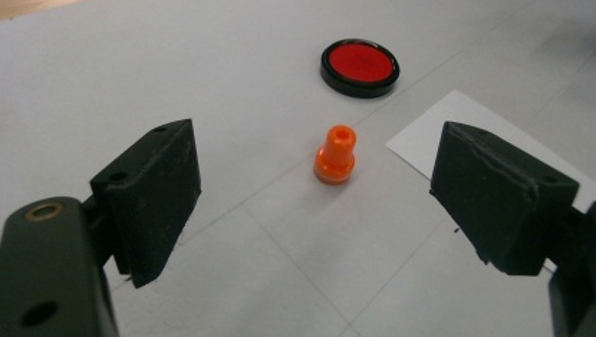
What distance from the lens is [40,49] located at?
0.262 metres

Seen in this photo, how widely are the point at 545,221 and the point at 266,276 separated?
0.130 meters

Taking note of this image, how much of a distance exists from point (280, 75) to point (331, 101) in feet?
0.168

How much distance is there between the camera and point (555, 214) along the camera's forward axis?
0.227ft

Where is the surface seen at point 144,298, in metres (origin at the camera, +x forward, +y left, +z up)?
(0.155, 0.077, -0.066)

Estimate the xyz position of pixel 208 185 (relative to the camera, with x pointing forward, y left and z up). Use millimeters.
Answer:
(197, 57, -11)

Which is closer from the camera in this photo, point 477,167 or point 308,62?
point 477,167

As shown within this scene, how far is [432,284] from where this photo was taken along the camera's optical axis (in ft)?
0.568

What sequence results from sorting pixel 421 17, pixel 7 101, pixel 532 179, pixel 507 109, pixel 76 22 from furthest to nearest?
1. pixel 421 17
2. pixel 76 22
3. pixel 507 109
4. pixel 7 101
5. pixel 532 179

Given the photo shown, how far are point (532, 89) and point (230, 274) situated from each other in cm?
30.9

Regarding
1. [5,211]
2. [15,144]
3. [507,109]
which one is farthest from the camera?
[507,109]

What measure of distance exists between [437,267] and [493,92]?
0.187 metres

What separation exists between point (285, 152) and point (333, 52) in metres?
0.115

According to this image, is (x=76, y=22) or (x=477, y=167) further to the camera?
(x=76, y=22)

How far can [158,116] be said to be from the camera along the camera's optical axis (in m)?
0.229

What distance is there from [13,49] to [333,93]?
0.272m

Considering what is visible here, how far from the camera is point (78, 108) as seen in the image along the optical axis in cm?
22.7

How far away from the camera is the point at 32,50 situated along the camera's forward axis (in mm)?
260

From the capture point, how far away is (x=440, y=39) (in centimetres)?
32.5

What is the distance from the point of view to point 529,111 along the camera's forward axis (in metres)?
0.269

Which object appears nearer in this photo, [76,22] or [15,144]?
[15,144]

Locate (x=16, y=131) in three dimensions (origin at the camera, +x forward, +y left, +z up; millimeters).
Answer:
(209, 192, 25)

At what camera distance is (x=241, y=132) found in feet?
0.743
